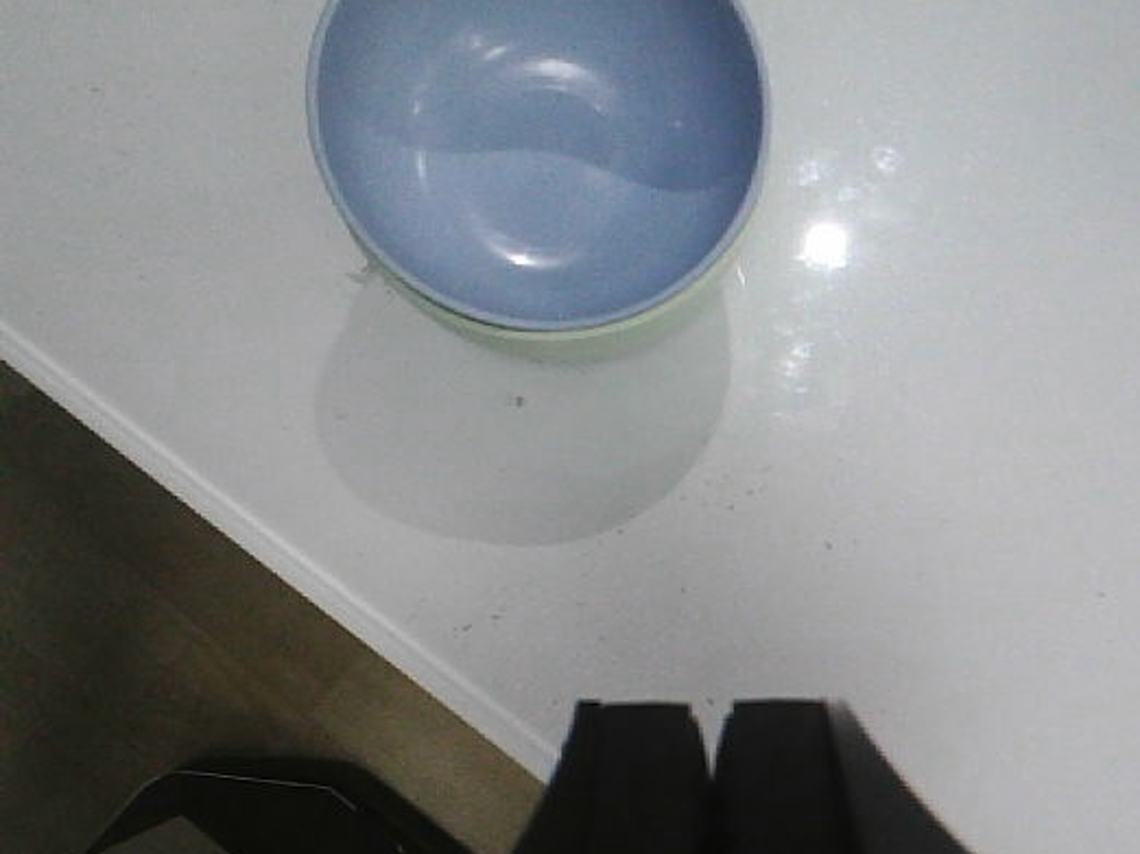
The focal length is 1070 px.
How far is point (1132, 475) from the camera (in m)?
0.373
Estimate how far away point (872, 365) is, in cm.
38.4
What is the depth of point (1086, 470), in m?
0.373
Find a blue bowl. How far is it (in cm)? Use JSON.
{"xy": [540, 158], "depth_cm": 39.1}
